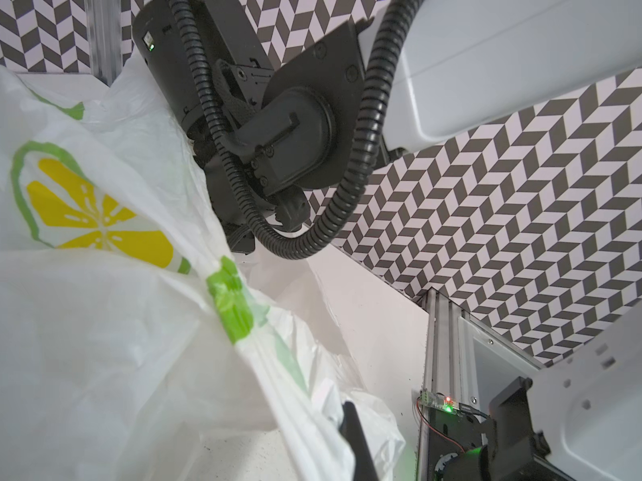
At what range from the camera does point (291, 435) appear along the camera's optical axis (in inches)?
2.69

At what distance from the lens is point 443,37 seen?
0.348ft

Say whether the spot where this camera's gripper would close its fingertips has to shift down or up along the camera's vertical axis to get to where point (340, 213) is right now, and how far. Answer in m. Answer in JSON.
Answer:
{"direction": "up", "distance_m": 0.067}

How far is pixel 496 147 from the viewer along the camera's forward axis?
0.39m

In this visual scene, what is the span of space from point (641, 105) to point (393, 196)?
30.5 centimetres

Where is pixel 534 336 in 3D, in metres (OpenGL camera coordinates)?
(0.411, -0.172, -0.497)

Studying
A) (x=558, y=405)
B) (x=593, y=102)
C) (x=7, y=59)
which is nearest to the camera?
(x=558, y=405)

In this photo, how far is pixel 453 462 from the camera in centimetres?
25.0

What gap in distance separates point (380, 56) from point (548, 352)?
2.098 ft

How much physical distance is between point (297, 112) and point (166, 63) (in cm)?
10.0

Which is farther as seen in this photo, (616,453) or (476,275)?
(476,275)

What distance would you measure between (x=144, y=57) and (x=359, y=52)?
140 mm

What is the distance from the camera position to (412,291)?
53.9 centimetres

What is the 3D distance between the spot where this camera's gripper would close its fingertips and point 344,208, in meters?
0.07

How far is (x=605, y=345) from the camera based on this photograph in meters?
0.14

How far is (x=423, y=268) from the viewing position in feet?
1.68

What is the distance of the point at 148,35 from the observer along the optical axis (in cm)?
17.3

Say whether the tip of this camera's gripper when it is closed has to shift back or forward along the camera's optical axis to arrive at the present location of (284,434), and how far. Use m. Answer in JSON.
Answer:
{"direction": "back", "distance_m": 0.022}

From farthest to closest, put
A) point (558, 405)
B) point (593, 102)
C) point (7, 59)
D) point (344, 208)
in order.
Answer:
1. point (7, 59)
2. point (593, 102)
3. point (558, 405)
4. point (344, 208)

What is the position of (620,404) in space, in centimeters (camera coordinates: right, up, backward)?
(14.3, -7.3, -11.8)

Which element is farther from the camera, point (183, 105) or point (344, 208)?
point (183, 105)

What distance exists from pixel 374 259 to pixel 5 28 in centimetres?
63.2

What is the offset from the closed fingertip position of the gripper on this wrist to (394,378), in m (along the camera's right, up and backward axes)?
(0.092, -0.109, -0.241)

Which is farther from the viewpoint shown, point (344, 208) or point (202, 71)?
point (202, 71)

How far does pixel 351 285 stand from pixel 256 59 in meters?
0.31

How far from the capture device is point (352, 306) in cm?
38.7

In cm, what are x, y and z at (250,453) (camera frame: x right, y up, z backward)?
(-5.6, -15.9, -20.4)
